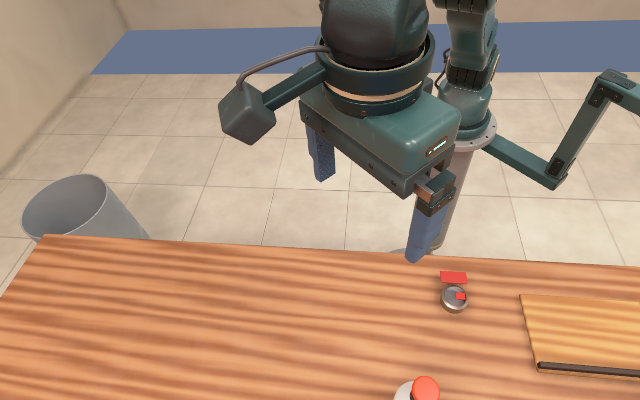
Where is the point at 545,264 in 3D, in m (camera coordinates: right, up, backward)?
(0.481, -0.137, -0.791)

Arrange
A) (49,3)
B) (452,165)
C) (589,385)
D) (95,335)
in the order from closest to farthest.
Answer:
1. (589,385)
2. (95,335)
3. (452,165)
4. (49,3)

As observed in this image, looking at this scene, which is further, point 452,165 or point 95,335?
point 452,165

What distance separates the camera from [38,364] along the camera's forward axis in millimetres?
737

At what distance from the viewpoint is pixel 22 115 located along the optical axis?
2.364 metres

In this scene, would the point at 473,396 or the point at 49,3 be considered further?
the point at 49,3

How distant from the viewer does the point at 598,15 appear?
2.817 meters

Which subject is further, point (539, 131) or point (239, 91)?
point (539, 131)

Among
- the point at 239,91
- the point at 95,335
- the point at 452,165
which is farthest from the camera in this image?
the point at 452,165

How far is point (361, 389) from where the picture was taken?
26.20 inches

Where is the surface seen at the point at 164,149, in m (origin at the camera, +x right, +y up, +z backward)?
(-0.954, 0.310, -2.276)

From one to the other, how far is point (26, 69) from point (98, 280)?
229.8 cm

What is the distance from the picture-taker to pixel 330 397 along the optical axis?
0.661m

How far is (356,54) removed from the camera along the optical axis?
0.638 ft

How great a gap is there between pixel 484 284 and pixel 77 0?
3.370 metres

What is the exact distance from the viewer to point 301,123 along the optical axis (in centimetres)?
233.5

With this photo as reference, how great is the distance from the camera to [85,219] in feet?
5.218

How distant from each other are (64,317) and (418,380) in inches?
29.54

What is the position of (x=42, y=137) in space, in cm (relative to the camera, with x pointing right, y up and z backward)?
(-182.7, 41.1, -244.3)

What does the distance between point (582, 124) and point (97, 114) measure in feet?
9.178

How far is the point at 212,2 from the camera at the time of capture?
3061 mm

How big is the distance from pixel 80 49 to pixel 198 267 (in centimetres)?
280.8

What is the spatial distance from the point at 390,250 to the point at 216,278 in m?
1.044
